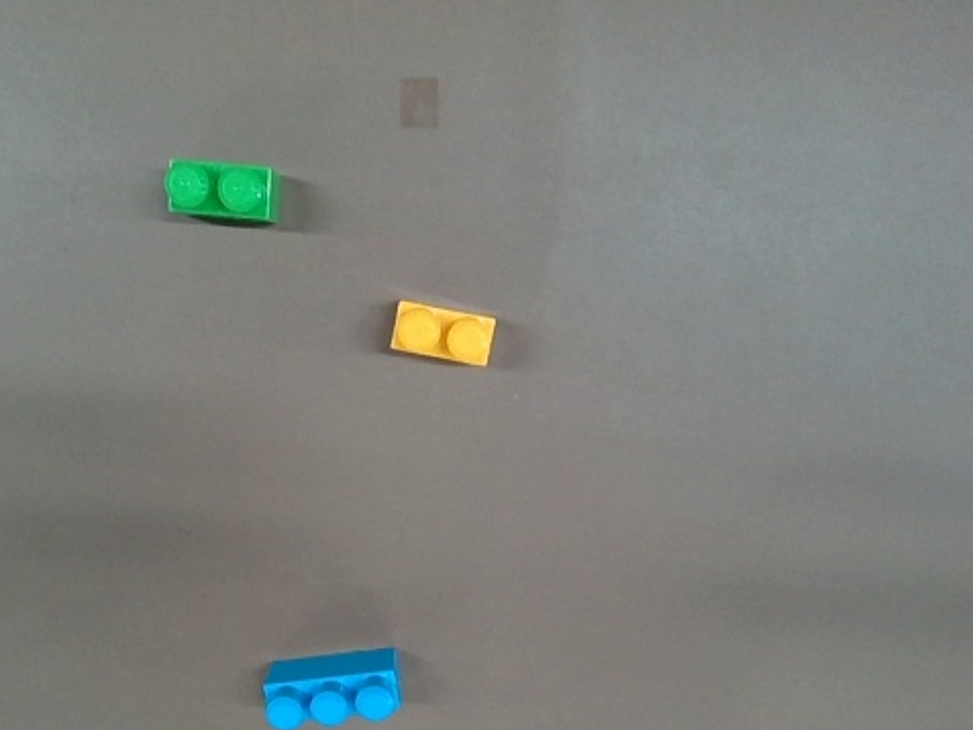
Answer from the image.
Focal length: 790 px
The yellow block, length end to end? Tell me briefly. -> around 5.9 cm
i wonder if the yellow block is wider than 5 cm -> No
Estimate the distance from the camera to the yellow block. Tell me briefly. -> Around 49.1 cm.
